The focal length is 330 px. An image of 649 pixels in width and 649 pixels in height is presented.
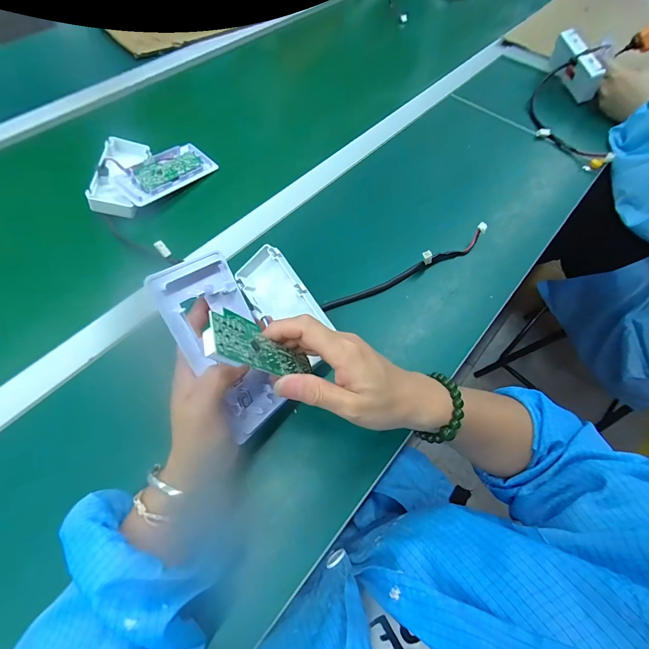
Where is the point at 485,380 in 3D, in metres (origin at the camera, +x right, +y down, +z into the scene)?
(0.560, 0.195, 1.134)

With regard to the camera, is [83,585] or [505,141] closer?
[83,585]

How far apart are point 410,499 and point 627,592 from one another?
0.308 metres

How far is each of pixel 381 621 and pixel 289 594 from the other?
0.314ft

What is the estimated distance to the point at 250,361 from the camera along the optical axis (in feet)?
0.644

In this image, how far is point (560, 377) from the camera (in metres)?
1.240

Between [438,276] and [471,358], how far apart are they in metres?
0.936

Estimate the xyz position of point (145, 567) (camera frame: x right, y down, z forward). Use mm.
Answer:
(-105, 143, 192)

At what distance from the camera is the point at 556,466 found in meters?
0.264

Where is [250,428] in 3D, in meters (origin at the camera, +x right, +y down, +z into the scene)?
(-0.060, 0.084, 0.263)

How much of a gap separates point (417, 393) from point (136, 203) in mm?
442

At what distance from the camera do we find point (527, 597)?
162 mm

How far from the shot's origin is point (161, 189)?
1.511 ft

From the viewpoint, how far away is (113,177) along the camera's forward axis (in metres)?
0.454

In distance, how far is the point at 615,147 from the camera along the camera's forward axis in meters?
0.556

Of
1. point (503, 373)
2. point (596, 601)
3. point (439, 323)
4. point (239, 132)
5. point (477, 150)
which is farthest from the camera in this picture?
point (503, 373)

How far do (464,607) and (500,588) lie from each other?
0.023 m

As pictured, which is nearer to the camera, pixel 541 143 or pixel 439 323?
pixel 439 323

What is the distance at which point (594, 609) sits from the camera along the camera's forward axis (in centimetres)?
15.2

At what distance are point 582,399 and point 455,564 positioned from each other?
135.8 centimetres

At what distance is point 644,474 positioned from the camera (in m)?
0.243

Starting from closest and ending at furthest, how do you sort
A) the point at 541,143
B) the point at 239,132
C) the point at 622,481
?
the point at 622,481 < the point at 541,143 < the point at 239,132

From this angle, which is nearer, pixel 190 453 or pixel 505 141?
pixel 190 453
